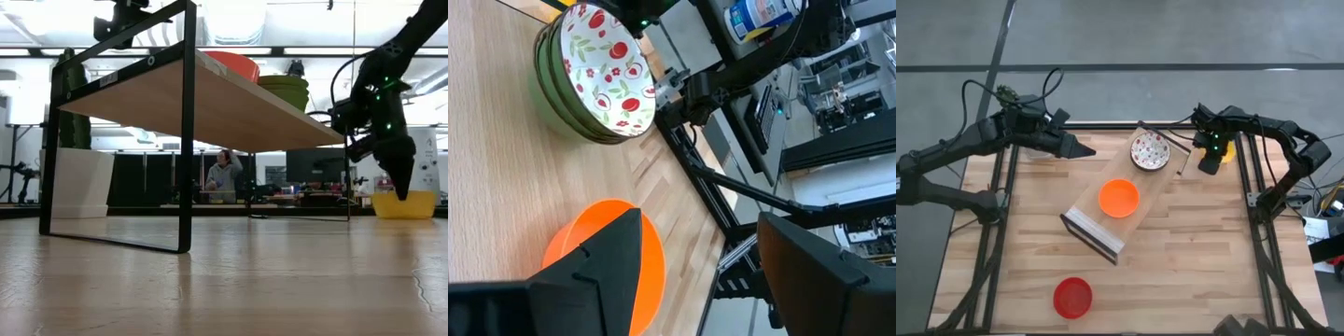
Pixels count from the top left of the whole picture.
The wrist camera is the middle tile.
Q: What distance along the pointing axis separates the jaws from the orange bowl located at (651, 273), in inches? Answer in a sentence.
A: Looking down the gripper's axis, the fingertips are behind the orange bowl located at (651, 273) by 6.1 in.
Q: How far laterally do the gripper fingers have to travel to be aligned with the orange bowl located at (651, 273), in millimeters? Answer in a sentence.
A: I need to move sideways to line up with the orange bowl located at (651, 273), and the move is 36 mm left.
